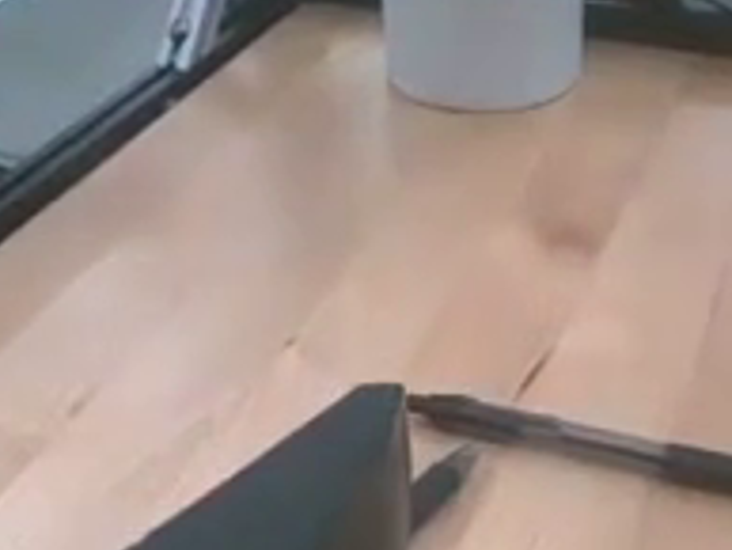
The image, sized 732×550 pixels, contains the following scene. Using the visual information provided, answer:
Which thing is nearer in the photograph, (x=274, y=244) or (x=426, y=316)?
(x=426, y=316)

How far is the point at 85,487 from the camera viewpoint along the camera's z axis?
0.393 meters

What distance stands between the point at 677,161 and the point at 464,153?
0.096 meters

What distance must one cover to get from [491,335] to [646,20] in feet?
0.901

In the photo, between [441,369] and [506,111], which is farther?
[506,111]

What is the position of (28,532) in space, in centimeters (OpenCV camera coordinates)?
(-9.8, 7.6, 37.9)

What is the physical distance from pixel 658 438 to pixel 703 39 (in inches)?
12.36

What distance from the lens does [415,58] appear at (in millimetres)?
597

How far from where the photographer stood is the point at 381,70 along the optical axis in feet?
2.102

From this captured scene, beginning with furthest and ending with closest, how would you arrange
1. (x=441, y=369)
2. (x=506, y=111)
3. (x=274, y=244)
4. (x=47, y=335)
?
(x=506, y=111) → (x=274, y=244) → (x=47, y=335) → (x=441, y=369)

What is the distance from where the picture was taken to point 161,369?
17.36 inches

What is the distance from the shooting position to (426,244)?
500 millimetres

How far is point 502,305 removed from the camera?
18.12 inches

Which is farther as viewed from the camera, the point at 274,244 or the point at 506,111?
the point at 506,111

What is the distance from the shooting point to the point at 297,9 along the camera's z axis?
28.20 inches

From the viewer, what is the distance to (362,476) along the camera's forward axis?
0.282ft

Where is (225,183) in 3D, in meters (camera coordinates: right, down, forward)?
(-0.059, -0.040, 0.549)

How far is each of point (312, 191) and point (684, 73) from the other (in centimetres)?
21.4

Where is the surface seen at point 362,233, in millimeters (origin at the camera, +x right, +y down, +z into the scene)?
(0, -17, 508)

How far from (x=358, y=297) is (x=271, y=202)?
82mm

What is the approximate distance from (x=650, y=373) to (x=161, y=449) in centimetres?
16.5

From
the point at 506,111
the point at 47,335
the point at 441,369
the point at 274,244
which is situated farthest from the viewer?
the point at 506,111

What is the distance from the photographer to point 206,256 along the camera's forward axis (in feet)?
1.646
